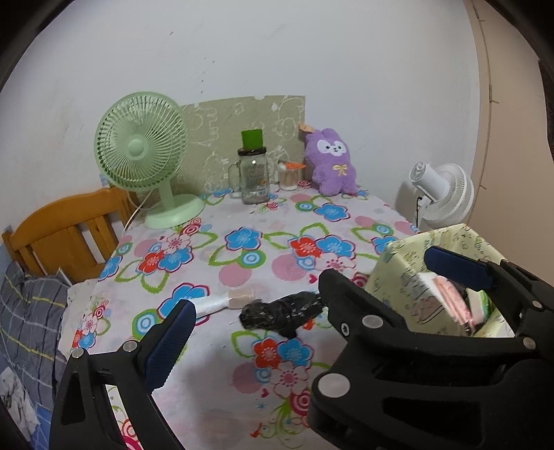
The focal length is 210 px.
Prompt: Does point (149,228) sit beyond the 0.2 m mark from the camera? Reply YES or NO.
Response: YES

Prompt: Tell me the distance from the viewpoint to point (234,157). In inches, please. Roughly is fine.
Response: ~23 in

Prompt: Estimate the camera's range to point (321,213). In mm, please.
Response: ~484 mm

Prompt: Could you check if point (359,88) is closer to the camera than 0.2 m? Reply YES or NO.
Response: NO

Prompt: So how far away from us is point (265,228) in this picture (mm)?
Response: ~438 mm

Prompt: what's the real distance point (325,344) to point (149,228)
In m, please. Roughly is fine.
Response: ~0.47 m

